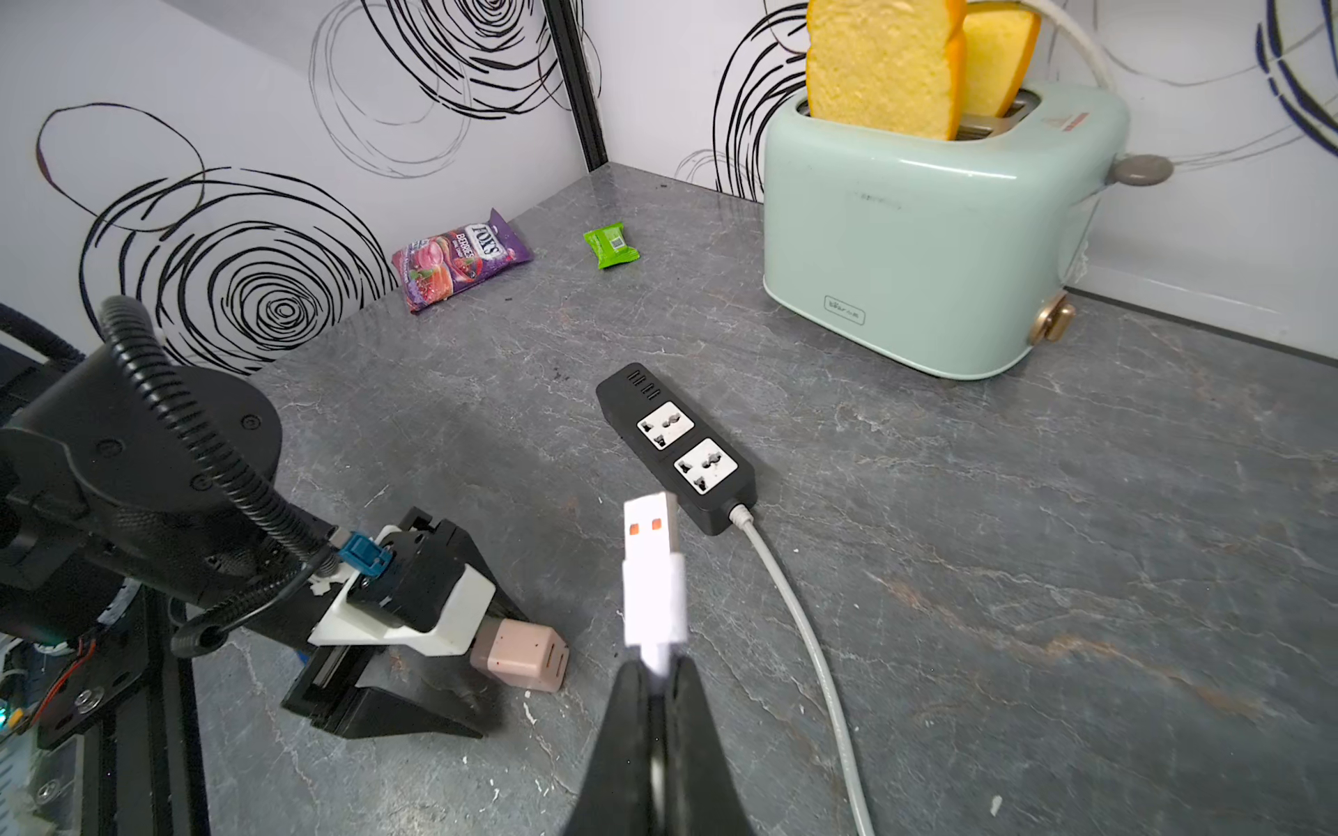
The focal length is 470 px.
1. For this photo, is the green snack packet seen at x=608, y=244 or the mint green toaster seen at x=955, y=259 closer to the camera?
That's the mint green toaster.
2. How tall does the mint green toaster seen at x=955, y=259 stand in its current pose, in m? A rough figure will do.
It stands 0.17 meters high.
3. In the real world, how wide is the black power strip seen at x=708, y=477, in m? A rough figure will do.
It measures about 0.05 meters.
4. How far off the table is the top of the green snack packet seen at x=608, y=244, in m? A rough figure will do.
It reaches 0.02 meters.
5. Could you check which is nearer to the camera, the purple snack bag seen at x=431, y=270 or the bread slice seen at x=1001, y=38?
The bread slice is closer to the camera.
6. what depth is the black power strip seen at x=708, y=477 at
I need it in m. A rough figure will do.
Maybe 0.33 meters.
